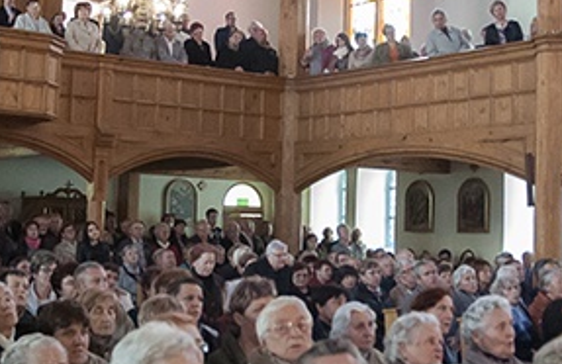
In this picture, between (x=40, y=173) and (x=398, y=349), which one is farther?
(x=40, y=173)

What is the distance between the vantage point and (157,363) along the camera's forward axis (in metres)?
2.75

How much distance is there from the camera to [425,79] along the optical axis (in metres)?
13.0

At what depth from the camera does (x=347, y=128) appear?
46.2 ft

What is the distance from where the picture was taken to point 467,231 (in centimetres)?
1649

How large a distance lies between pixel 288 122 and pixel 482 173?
3.41 m

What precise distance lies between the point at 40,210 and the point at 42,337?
1387 centimetres

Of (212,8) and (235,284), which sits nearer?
(235,284)

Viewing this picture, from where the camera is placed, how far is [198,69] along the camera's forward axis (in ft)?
47.2

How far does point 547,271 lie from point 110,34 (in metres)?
8.24

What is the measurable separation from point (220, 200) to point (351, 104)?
17.4ft

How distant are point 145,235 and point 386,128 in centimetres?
333

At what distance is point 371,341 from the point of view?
4.85 m

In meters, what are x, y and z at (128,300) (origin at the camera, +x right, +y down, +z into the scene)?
(-0.98, 0.77, 6.92)

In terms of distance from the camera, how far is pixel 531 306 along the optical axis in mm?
7666

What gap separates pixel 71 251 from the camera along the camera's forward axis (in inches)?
423

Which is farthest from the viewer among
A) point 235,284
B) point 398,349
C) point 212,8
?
point 212,8

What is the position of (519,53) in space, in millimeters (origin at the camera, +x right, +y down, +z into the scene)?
(2730, -1470, 11883)

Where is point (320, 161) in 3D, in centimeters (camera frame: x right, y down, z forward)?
(54, -28, 1446)

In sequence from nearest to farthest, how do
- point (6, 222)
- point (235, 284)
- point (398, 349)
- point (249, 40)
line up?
1. point (398, 349)
2. point (235, 284)
3. point (6, 222)
4. point (249, 40)

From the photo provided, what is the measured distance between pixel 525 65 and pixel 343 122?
306 centimetres

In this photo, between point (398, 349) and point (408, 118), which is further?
point (408, 118)

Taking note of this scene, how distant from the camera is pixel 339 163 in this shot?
14.2 meters
